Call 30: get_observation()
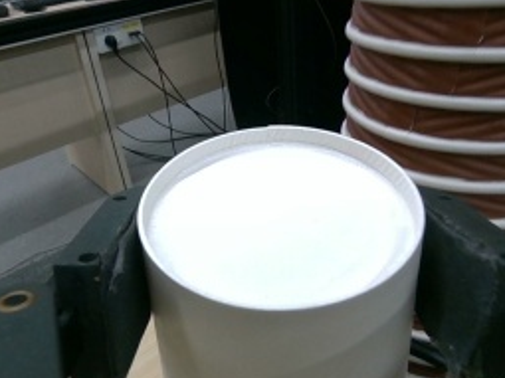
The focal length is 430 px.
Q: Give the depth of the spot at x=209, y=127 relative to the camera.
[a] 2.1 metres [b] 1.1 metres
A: a
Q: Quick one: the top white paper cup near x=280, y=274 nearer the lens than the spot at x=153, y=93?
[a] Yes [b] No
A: a
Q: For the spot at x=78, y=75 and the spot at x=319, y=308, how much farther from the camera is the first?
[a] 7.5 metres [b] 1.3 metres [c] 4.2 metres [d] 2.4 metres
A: b
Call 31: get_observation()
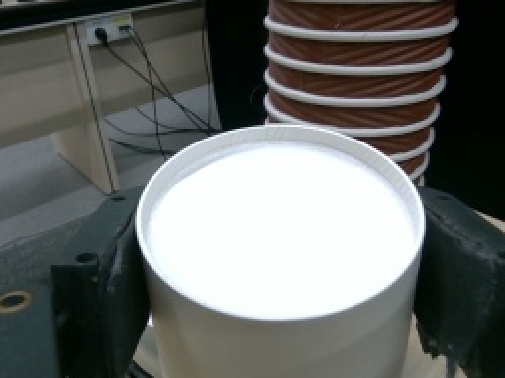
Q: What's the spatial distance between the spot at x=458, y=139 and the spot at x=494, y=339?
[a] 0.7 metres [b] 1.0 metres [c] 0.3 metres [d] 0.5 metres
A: b
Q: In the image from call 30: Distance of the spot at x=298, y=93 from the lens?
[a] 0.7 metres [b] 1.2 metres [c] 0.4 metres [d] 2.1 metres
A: b
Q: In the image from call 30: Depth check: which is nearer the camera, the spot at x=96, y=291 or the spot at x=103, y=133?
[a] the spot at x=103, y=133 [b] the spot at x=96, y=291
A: b
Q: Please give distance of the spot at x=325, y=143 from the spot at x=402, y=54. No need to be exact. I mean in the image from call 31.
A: 0.1 metres
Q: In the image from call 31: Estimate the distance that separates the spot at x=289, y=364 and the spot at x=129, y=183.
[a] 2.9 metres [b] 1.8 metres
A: b
